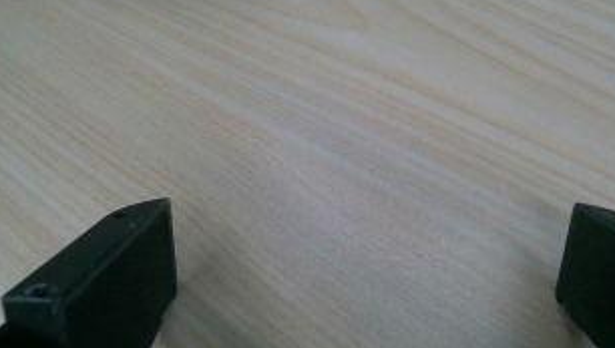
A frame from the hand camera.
Input: Give me the depth of the point at <545, 61>. I need it in cm.
Output: 13.2
Input: I want to know how far the point at <300, 113> is from the camera. I need it in cm.
Output: 12.4
Input: How far from the point at <565, 107> is the point at <300, 113> in cm?
Output: 7.6
